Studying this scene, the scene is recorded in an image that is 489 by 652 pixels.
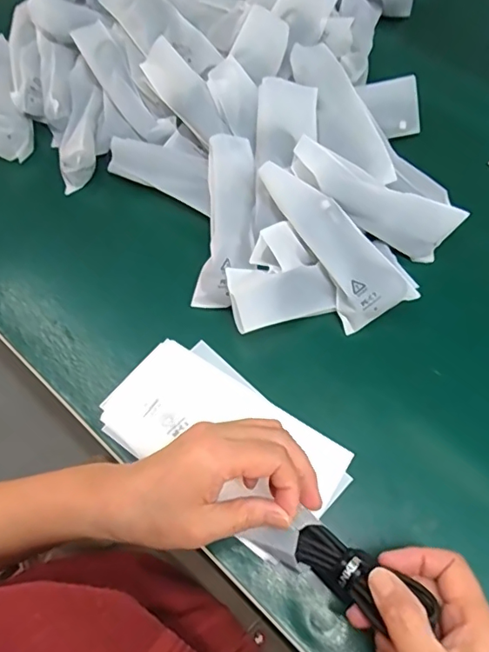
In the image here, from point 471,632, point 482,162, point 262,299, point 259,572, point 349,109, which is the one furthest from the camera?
point 482,162

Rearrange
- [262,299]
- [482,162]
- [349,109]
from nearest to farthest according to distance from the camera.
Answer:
[262,299] < [349,109] < [482,162]

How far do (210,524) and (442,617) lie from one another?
0.14m

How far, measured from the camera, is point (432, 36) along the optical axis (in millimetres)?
574

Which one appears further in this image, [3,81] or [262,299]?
[3,81]

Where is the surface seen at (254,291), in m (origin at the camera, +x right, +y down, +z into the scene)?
(0.008, -0.027, 0.410)

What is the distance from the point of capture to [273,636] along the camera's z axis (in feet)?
1.38

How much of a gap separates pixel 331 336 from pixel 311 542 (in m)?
0.17

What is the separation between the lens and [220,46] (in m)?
0.49

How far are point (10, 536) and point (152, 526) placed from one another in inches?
3.42

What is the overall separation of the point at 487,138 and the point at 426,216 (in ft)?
0.51

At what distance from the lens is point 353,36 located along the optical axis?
0.52m

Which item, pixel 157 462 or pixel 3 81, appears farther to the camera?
pixel 3 81

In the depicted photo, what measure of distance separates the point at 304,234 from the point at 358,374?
4.84 inches

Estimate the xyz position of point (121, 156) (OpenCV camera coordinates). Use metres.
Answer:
(-0.115, -0.158, 0.477)

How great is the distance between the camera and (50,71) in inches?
20.32

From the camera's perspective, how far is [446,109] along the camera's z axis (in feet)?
1.71

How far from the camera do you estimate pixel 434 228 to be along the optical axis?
43.5cm

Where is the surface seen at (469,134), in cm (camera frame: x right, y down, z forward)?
(22.4, -19.1, 51.1)

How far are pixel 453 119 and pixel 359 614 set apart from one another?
0.46 m

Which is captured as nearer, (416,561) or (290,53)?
(416,561)

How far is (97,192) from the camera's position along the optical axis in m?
0.52

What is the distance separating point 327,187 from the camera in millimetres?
421
